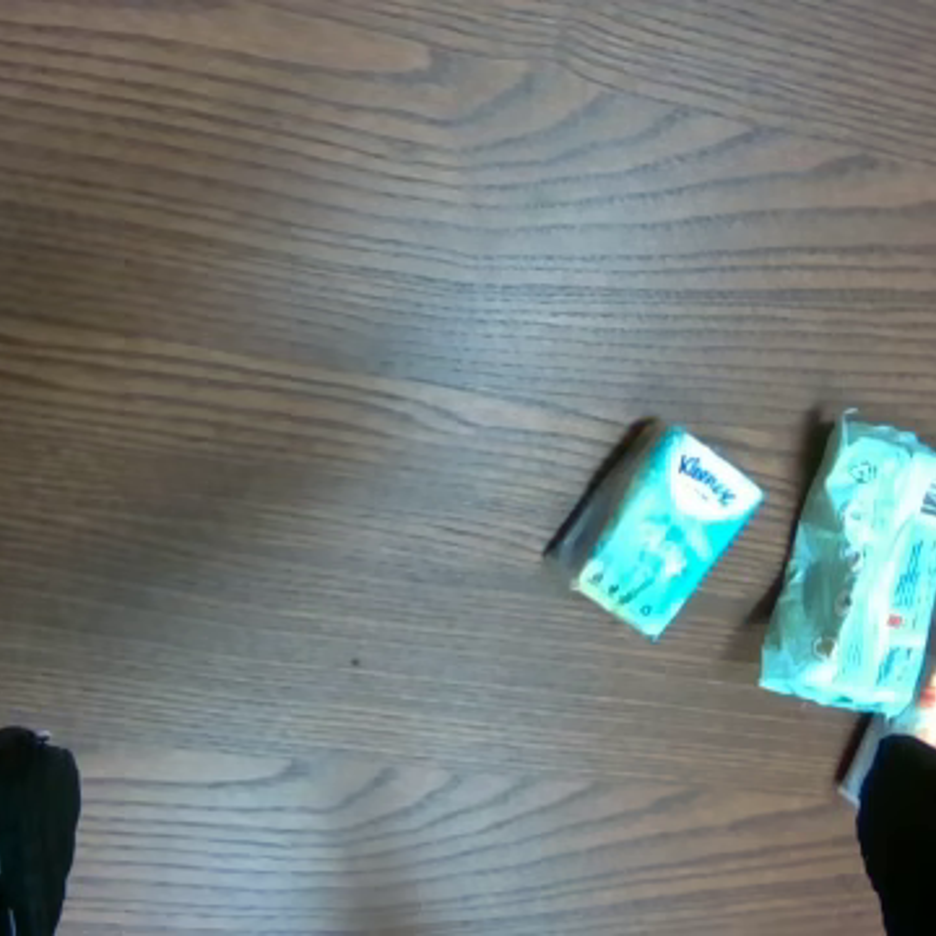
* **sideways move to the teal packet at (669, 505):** right by 0.080 m
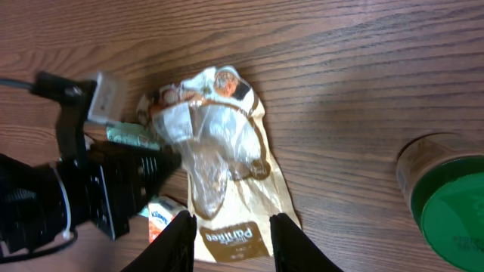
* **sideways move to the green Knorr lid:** right by 0.118 m
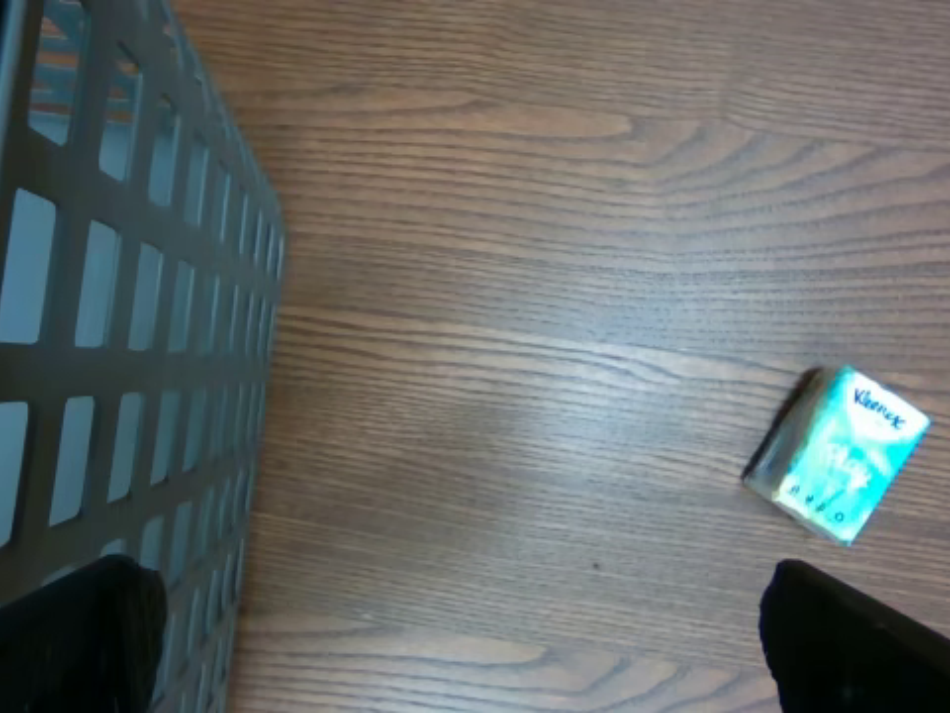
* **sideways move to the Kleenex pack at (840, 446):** right by 0.184 m
